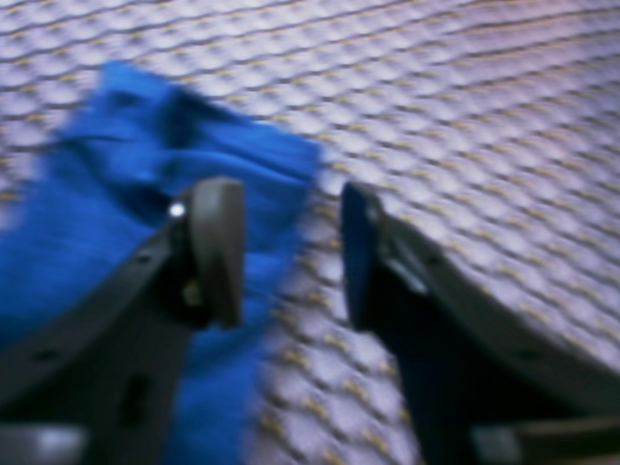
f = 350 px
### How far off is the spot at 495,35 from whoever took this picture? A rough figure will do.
approx. 34 centimeters

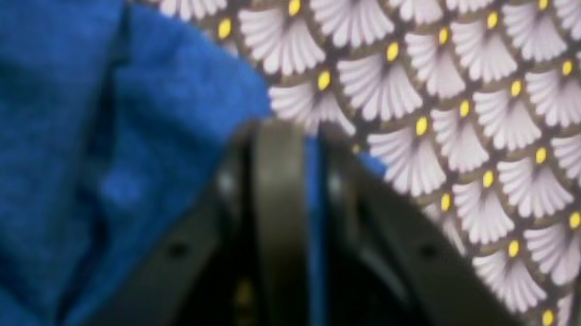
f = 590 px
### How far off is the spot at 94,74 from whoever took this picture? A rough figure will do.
approx. 18 centimeters

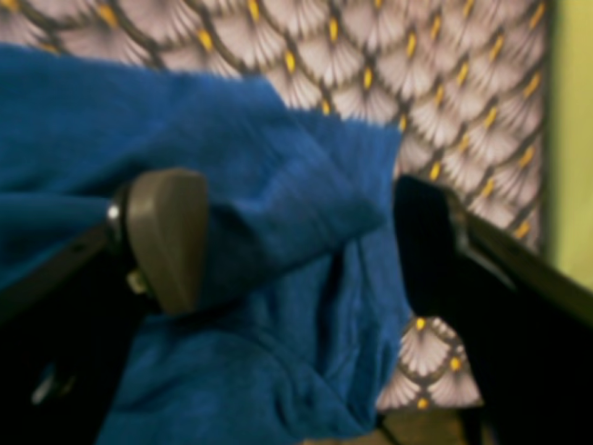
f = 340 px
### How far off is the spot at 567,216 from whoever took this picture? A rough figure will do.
approx. 18 centimeters

